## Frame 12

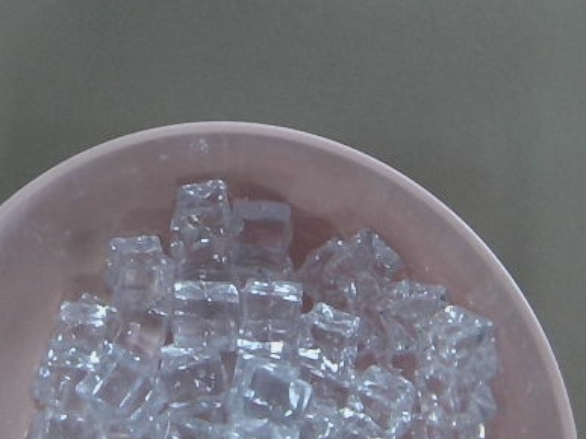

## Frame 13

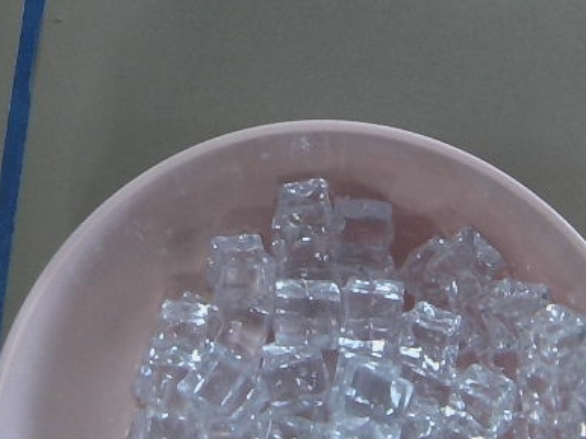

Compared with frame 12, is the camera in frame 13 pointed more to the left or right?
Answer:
left
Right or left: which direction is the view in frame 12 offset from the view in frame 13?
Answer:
right
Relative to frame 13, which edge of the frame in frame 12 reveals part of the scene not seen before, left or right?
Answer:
right
